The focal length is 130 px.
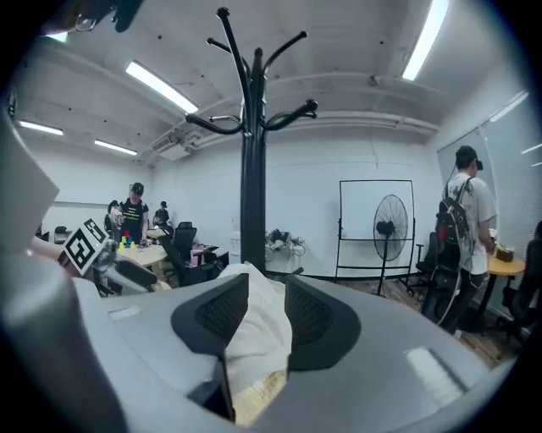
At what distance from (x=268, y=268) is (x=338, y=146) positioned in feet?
8.74

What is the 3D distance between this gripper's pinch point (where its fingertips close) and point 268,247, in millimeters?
1623

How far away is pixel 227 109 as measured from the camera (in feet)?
7.01

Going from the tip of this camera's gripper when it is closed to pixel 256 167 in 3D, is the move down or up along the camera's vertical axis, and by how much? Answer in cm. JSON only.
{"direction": "up", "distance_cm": 14.0}

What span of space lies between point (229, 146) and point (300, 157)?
168.2 cm

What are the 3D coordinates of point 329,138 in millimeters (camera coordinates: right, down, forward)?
(1121, -1402, 2079)

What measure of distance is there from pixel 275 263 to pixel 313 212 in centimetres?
118.9

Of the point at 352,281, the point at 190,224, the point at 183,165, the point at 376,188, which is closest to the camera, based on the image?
the point at 376,188

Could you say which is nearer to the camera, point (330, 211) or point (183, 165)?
point (330, 211)

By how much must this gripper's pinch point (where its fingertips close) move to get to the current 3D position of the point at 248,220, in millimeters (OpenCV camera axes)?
(-32, -39, 128)

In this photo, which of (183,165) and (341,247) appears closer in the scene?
(341,247)

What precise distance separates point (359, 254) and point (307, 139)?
2299 mm

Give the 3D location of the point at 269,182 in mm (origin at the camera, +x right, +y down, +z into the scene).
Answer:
(5, -585, 2414)

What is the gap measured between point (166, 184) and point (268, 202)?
11.856 ft

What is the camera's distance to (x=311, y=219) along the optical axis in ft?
7.08

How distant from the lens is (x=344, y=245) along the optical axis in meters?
1.93

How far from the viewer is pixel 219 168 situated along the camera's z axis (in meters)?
2.79

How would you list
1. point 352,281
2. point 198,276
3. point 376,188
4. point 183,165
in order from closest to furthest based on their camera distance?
point 198,276 → point 376,188 → point 352,281 → point 183,165

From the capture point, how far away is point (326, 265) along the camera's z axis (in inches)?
80.55

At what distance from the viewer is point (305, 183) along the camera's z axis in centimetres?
220.4

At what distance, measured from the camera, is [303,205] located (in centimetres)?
220.5

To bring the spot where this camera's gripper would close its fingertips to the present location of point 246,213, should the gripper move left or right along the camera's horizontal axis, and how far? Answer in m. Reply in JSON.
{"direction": "left", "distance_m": 0.035}

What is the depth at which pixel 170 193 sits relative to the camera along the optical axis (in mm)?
3369

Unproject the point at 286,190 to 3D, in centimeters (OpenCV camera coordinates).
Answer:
(31.5, -40.3, 230.7)

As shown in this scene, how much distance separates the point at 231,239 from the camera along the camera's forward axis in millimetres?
2364

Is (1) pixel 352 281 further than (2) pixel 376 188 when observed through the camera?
Yes

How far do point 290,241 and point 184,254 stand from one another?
79.46 inches
